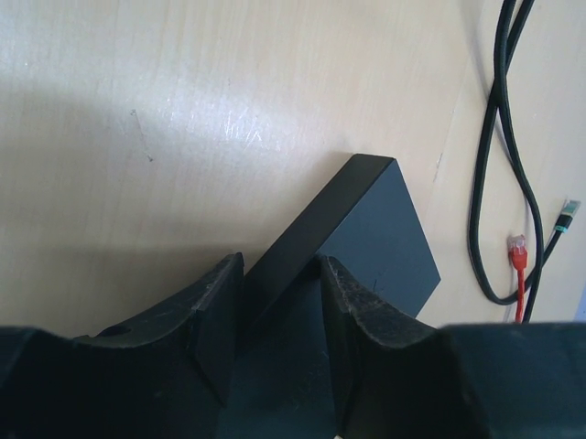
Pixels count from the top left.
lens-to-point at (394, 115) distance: 0.193 m
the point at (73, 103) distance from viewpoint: 0.102 m
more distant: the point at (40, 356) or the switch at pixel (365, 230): the switch at pixel (365, 230)
